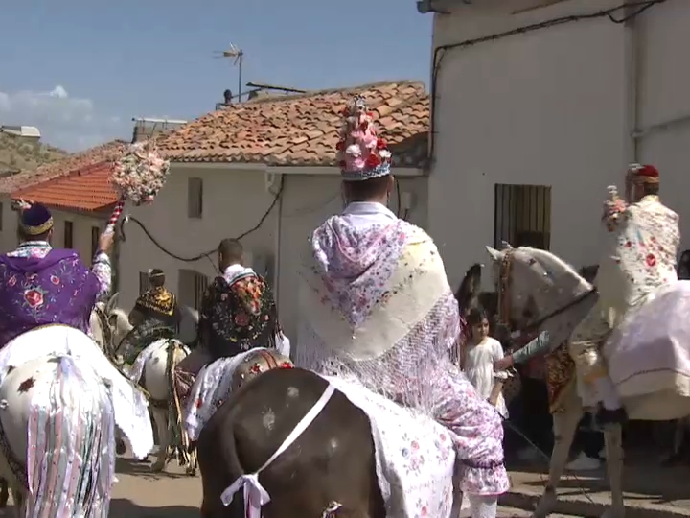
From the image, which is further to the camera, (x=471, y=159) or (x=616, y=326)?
(x=471, y=159)

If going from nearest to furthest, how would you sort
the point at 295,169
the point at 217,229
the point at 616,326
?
the point at 616,326 → the point at 295,169 → the point at 217,229

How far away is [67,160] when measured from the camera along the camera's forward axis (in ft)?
112

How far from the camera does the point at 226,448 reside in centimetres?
371

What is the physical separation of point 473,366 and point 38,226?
4.20 m

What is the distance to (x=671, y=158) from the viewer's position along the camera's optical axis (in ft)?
30.9

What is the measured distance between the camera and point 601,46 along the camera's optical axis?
404 inches

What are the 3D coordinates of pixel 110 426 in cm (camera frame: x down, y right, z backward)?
(94, -132, -530)

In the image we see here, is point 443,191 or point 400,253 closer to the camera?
point 400,253

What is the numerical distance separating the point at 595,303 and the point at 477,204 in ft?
17.3

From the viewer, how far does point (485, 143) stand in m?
12.1

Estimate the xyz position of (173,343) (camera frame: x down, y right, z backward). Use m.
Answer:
(0.87, -1.75, -9.65)

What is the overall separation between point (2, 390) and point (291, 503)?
7.56 ft

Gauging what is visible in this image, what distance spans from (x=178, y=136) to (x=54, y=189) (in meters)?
9.28

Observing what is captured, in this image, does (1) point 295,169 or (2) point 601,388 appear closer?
(2) point 601,388

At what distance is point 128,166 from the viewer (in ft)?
23.4

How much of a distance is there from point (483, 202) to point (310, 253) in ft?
26.4

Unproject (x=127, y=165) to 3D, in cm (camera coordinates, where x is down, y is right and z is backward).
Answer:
(-71, -164, -713)

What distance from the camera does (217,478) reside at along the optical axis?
3732mm

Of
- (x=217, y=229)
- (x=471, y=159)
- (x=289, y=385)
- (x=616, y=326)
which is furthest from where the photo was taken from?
(x=217, y=229)

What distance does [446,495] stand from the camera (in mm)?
4313

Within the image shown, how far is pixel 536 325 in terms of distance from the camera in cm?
739

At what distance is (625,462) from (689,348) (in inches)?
130
